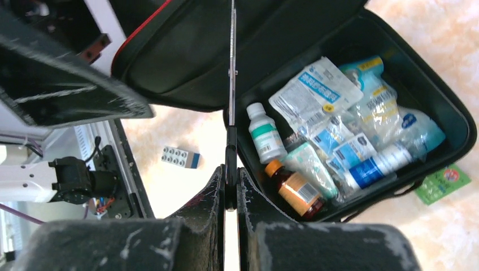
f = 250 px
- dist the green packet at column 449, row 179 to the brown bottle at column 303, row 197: 18.4 cm
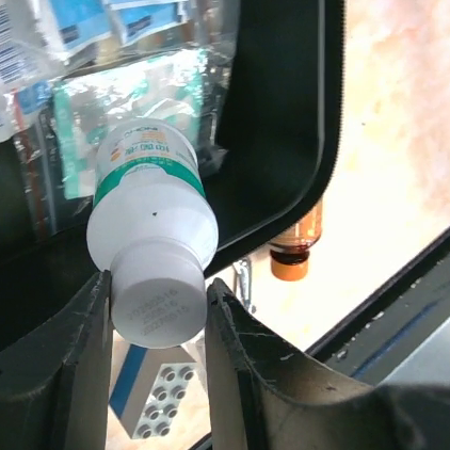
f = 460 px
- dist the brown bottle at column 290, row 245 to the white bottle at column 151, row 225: 20.4 cm
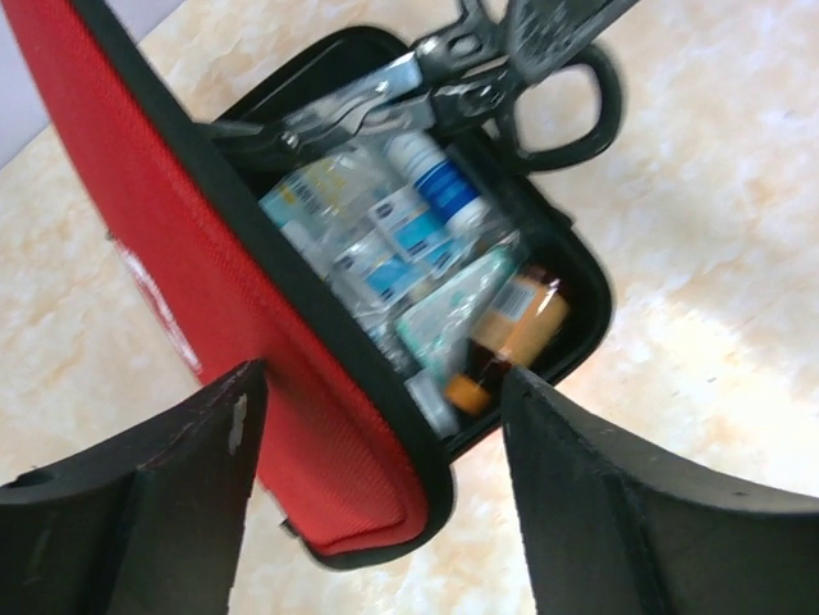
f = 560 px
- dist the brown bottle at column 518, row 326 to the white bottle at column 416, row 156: 12.8 cm
